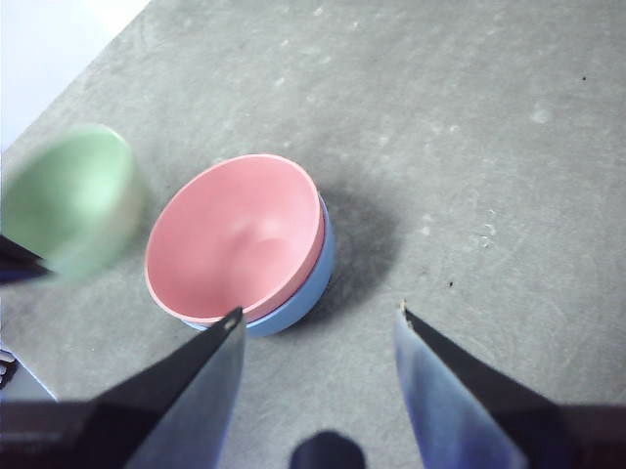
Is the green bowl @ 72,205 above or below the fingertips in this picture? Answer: above
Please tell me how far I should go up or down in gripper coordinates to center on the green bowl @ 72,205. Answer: 6.2 centimeters down
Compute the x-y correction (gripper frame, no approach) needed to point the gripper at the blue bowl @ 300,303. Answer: 1.4 centimeters to the left, 9.2 centimeters down
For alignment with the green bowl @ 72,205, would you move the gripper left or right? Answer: left
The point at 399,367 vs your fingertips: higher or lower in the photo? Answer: lower
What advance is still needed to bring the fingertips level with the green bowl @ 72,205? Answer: approx. 30.8 centimeters
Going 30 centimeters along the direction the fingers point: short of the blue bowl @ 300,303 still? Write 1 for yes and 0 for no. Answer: 0
